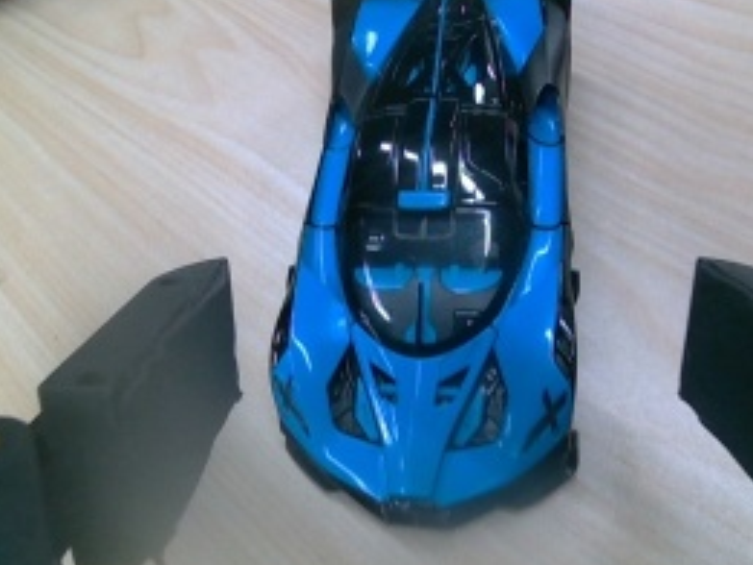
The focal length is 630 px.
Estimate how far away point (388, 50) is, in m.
0.168
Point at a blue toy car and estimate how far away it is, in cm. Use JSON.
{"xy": [425, 338], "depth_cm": 13.6}
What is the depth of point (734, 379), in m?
0.086
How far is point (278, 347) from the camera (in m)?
0.140
